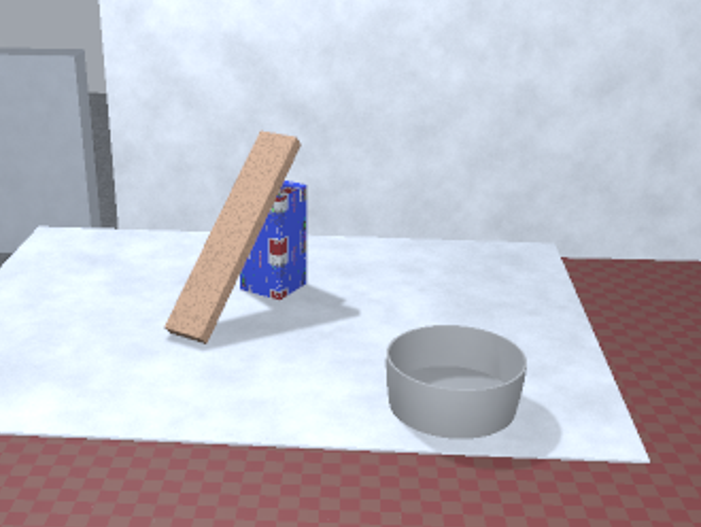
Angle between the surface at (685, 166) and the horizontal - 90°
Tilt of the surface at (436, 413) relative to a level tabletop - 84°
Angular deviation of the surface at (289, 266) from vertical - 0°
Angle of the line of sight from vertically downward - 68°
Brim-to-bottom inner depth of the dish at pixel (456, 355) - 3.5 centimeters
